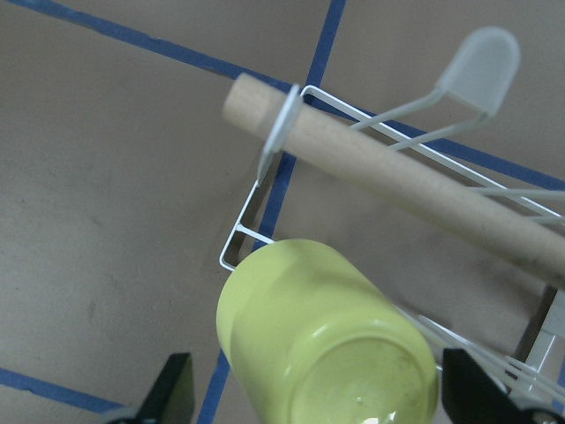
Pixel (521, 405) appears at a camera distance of 28 cm.
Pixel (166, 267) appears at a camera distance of 27 cm.
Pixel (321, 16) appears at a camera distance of 28 cm.
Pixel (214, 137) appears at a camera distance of 27 cm.
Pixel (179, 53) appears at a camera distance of 27 cm.
